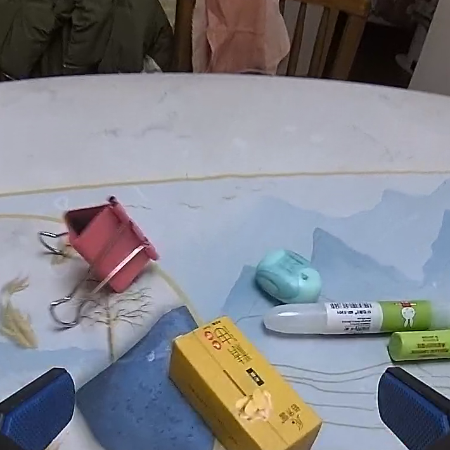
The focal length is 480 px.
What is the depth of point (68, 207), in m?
0.309
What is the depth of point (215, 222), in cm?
32.0
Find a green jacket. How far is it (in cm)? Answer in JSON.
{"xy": [55, 14], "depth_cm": 92.7}
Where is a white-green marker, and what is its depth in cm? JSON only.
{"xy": [366, 317], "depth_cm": 25.9}
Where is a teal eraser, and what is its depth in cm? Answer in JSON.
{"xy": [288, 274], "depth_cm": 26.7}
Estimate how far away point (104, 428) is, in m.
0.208
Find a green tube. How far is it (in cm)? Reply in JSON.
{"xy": [446, 345], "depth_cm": 25.4}
